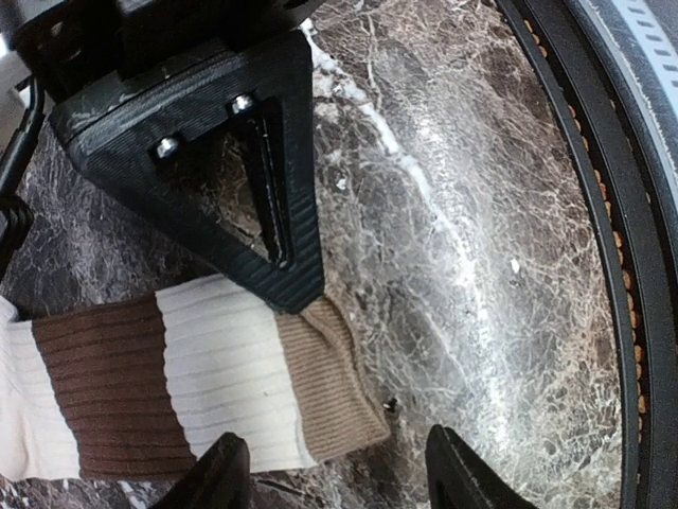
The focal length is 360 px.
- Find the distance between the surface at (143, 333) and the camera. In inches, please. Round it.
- about 5 in
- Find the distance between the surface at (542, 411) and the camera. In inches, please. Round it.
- about 4 in
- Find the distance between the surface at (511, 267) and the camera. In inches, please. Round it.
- about 5 in
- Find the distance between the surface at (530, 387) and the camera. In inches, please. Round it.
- about 5 in
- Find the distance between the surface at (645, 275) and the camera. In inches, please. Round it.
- about 5 in
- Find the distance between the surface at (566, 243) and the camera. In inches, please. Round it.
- about 5 in
